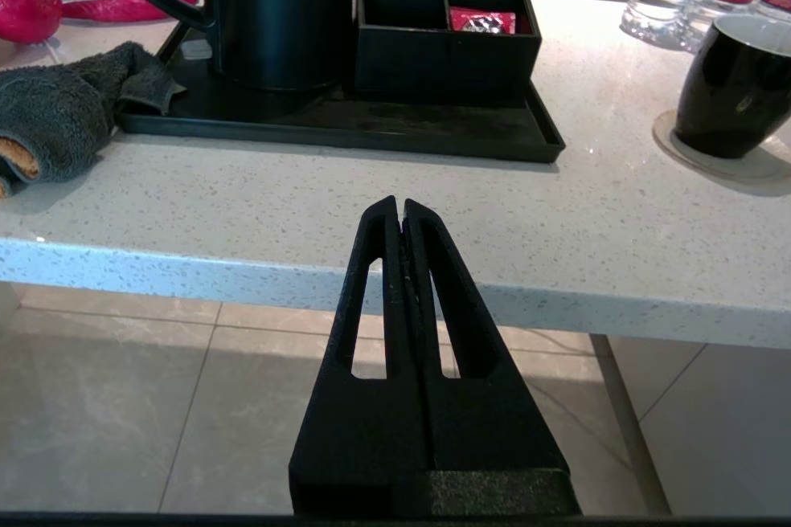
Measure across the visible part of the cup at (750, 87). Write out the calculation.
True size ≈ 12.7 cm
Edges: (713, 157), (786, 20)
Apparent size = √((786 - 713)² + (157 - 20)²) = 155 px
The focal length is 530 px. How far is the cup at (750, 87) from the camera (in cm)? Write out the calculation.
Distance = focal length · true size / apparent size = 530 · 12.7 / 155 = 43.4 cm
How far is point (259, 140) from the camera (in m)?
0.41
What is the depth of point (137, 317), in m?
1.36
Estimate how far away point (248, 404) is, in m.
1.21
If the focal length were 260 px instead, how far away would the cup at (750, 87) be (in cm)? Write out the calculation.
Distance = focal length · true size / apparent size = 260 · 12.7 / 155 = 21.3 cm
